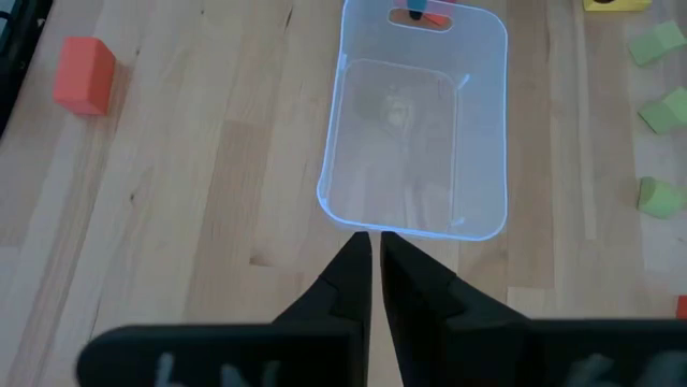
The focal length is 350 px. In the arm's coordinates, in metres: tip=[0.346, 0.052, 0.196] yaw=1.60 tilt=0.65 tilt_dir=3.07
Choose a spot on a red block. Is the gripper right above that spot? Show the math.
Red block: pixel (683, 297)
Going straight down, the gripper lands at: (334, 283)
Offset right in the picture: about 0.339 m
Offset up in the picture: about -0.012 m
Picture right, in the arm's axes = (cos(yaw), sin(yaw)) = (cos(1.60), sin(1.60)) = (-0.029, 1.000)
Picture up, in the arm's axes = (-sin(yaw), cos(yaw)) = (-1.000, -0.029)
Move = offset right * picture right + offset up * picture up = 0.339 * (-0.029, 1.000) + (-0.012) * (-1.000, -0.029) = (0.002, 0.339) m
Target = tip + move = (0.346, 0.052) + (0.002, 0.339) = (0.348, 0.391) m
Distance to move = sqrt(0.002^2 + 0.339^2) = 0.339 m
Lined up (within 0.02 m)? 0.339 >= 0.02, so no
